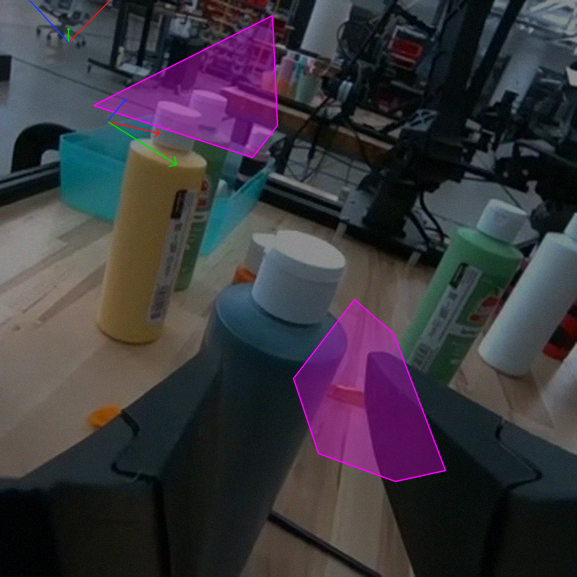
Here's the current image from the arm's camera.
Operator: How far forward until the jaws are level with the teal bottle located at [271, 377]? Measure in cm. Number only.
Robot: 4.9
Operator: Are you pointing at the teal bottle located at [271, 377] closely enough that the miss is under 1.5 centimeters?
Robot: no
